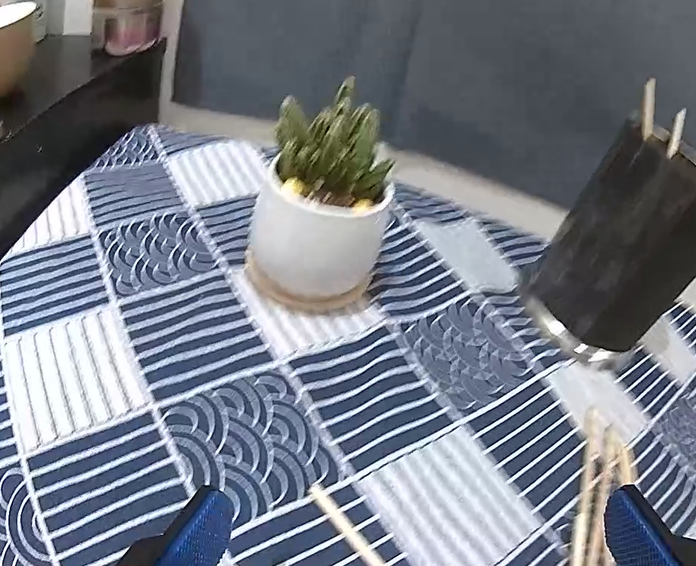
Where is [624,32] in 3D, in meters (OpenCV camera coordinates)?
(0.238, -0.246, 0.330)

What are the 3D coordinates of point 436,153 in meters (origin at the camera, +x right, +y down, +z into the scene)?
(0.086, -0.134, 0.460)

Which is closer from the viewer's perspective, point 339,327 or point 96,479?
point 96,479

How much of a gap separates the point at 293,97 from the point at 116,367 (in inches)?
12.79

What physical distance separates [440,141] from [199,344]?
0.320 m

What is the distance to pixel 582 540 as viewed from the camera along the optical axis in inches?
7.81

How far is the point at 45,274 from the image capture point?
253 millimetres

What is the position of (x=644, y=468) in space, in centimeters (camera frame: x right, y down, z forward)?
(19.7, 11.9, 24.6)

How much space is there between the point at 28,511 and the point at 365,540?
0.158 metres

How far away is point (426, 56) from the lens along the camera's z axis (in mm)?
395

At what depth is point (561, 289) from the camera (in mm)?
309

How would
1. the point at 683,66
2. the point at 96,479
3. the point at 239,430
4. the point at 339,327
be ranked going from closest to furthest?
the point at 96,479 < the point at 239,430 < the point at 339,327 < the point at 683,66

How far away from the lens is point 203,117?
46.6 cm

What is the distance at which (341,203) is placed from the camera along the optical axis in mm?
250

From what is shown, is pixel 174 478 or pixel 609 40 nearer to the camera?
pixel 174 478

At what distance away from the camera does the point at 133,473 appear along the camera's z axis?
18.2cm

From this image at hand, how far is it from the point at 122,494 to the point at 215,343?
97 mm

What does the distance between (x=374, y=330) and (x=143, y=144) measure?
27.4 cm

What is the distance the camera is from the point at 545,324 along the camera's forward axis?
0.321 m

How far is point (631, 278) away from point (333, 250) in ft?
0.630

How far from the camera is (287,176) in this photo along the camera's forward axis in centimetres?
24.4

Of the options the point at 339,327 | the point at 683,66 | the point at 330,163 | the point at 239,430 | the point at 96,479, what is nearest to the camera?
the point at 96,479

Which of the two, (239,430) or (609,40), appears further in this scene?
(609,40)
